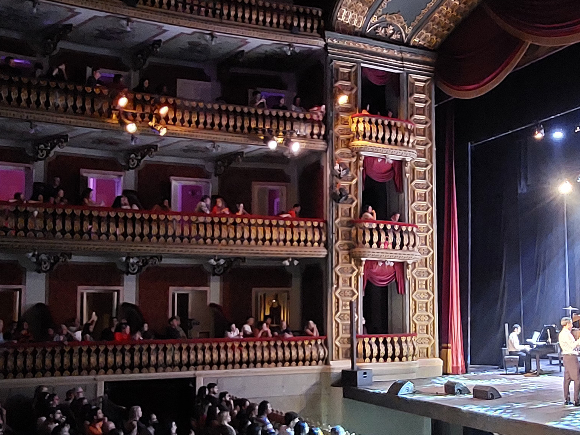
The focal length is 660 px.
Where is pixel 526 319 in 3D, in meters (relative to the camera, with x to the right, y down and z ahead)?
(6.43, 2.75, 16.97)

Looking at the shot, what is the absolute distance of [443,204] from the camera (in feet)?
53.0

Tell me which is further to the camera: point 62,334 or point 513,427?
point 62,334

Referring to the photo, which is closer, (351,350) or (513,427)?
(513,427)

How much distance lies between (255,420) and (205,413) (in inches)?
69.4

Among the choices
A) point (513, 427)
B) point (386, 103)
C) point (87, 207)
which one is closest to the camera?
point (513, 427)

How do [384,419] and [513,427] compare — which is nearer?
[513,427]

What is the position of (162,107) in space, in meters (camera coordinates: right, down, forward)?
(-2.51, -2.20, 14.06)

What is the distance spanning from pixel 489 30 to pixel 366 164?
12.9 feet

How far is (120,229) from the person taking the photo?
13.6 meters

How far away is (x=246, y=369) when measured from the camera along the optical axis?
13.7 meters

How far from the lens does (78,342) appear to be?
510 inches

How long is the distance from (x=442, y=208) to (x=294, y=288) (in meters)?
4.23

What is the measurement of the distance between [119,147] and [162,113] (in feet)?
6.78

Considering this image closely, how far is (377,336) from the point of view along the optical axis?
48.2 feet

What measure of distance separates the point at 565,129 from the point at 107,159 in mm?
10616

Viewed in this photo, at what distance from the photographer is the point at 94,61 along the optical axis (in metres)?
15.9

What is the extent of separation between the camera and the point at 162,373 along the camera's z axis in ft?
43.4

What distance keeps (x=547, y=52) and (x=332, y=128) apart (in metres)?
4.88

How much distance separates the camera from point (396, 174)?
611 inches

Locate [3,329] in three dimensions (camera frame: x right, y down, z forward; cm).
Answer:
(-575, 233, 1402)

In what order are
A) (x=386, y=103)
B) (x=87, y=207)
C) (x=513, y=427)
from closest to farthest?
(x=513, y=427), (x=87, y=207), (x=386, y=103)

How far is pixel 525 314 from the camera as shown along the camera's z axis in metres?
17.0
